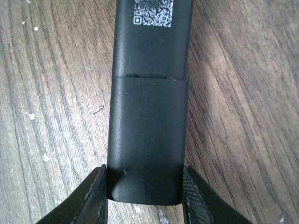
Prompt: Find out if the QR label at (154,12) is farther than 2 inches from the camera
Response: Yep

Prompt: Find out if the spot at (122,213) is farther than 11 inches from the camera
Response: Nope

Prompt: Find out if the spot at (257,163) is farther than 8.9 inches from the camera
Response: Nope

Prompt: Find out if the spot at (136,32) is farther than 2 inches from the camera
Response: Yep

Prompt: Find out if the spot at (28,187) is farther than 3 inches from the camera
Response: Yep

